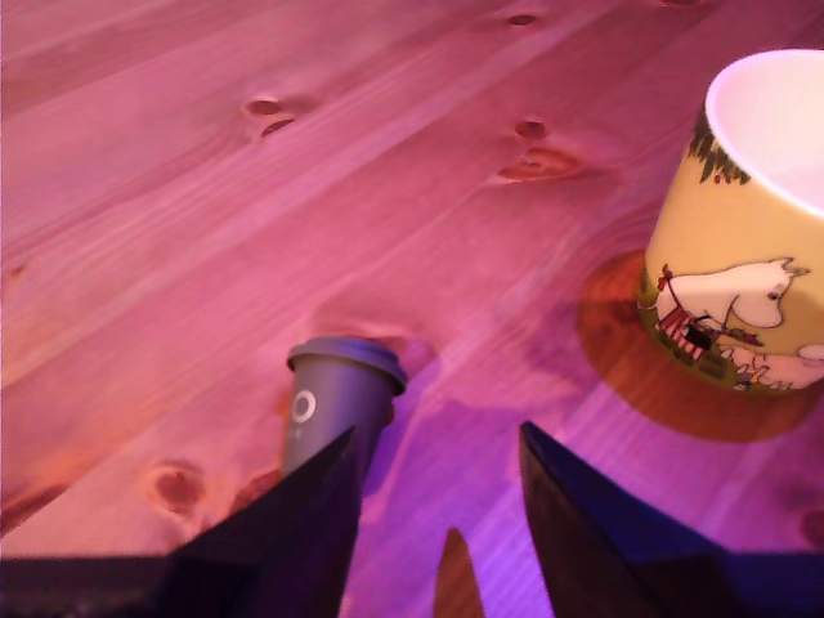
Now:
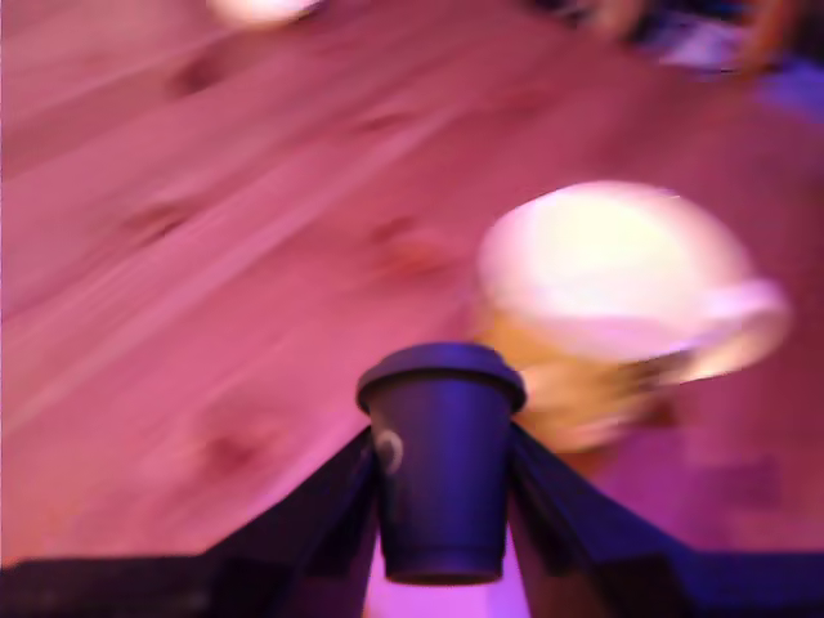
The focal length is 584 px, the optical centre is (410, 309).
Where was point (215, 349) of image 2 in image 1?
[327, 247]
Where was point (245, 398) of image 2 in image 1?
[356, 300]
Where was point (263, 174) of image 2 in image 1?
[386, 69]
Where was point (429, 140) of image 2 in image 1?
[577, 37]
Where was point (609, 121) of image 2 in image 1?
[800, 22]
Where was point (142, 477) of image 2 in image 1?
[244, 371]
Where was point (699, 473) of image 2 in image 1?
out of view
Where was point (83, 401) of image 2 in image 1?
[189, 288]
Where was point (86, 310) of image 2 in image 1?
[198, 199]
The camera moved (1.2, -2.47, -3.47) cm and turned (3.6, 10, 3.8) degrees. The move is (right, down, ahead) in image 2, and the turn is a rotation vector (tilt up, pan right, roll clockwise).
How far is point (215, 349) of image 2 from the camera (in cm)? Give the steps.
Match in image 1: (327, 247)
Lens distortion: small
Without the rotation = (327, 247) rotated by (-3.6, -10, -3.8) degrees = (217, 291)
Shift in y = 291 - 349 = -58 px
Pixels from centre = 291 - 309 = -18 px
Depth = (focal length * move down - pixels from centre * move ahead) / shift = (584 * (-2.47) - (-18) * (-3.47)) / (-58) = (-1442.48 - 62.46) / (-58) = -1504.94 / (-58) = 25.9 cm
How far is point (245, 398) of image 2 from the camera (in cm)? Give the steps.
Match in image 1: (356, 300)
Lens distortion: small
Without the rotation = (356, 300) rotated by (-3.6, -10, -3.8) degrees = (251, 344)
Shift in y = 344 - 398 = -54 px
Pixels from centre = 344 - 309 = 35 px
Depth = (focal length * move down - pixels from centre * move ahead) / shift = (584 * (-2.47) - 35 * (-3.47)) / (-54) = (-1442.48 - (-121.45)) / (-54) = -1321.03 / (-54) = 24.5 cm
